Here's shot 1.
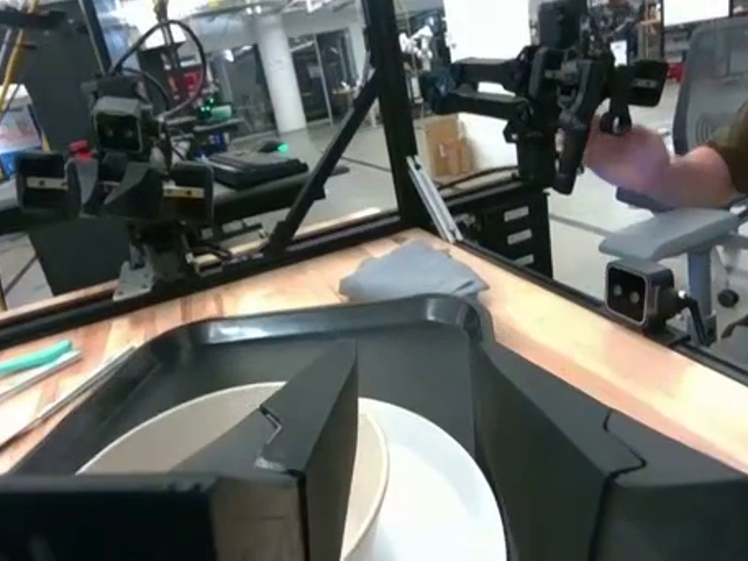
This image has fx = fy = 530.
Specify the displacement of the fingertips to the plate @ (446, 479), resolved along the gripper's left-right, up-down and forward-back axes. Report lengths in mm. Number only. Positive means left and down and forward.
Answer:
[-30, 140, 125]
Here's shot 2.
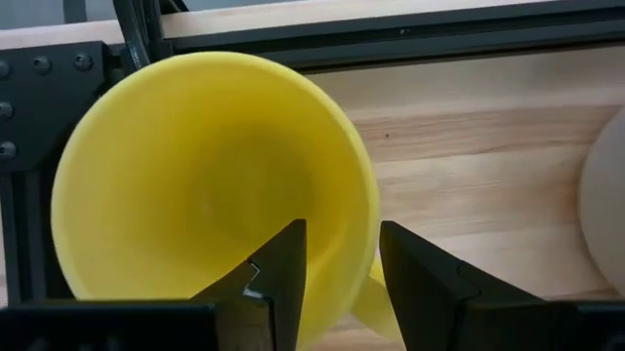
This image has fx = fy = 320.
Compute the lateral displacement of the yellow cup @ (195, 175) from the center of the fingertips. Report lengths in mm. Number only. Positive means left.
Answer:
64
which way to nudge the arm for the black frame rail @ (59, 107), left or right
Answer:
left
